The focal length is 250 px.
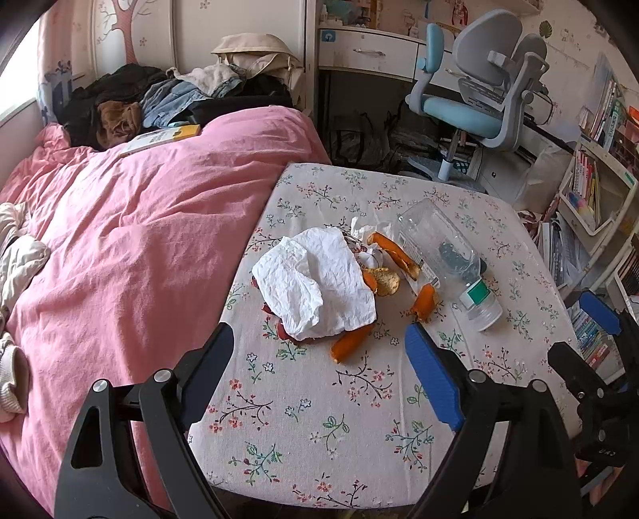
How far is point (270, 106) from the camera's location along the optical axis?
56.5 centimetres

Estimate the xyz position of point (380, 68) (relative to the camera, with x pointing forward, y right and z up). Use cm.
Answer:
(76.5, 25.5, 78.9)

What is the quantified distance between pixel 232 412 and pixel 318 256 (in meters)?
0.17

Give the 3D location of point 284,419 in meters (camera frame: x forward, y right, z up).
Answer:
(0.168, -0.027, -0.129)

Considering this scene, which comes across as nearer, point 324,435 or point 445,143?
point 324,435

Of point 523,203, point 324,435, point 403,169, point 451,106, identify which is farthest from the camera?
point 403,169

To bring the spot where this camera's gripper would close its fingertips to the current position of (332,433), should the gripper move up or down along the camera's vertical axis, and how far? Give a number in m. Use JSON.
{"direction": "down", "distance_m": 0.105}

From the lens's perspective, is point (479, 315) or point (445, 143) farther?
point (445, 143)

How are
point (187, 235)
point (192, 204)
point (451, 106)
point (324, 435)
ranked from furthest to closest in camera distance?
point (451, 106) → point (192, 204) → point (187, 235) → point (324, 435)

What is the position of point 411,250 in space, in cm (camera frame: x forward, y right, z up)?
(26.2, 10.5, 1.1)

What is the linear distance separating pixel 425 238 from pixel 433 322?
0.298 ft

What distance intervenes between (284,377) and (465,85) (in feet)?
2.84

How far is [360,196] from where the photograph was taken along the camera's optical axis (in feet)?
1.25

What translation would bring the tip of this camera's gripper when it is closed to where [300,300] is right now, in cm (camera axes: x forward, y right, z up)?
(7.1, -1.4, 0.1)

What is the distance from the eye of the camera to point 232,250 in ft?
0.93

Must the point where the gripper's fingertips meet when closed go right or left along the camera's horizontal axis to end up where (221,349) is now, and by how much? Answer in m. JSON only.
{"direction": "left", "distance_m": 0.041}

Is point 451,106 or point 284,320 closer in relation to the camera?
point 284,320

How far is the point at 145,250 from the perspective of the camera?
0.724 feet

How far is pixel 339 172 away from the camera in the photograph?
41.9 centimetres

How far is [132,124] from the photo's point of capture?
0.60 meters

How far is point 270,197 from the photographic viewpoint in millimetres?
369

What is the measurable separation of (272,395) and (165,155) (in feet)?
1.55

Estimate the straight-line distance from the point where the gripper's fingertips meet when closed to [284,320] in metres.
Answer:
0.07

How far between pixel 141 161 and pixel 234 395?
48.0cm

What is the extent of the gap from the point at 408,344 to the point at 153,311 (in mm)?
219

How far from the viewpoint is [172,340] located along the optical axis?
7.57 inches

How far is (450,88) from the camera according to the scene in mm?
753
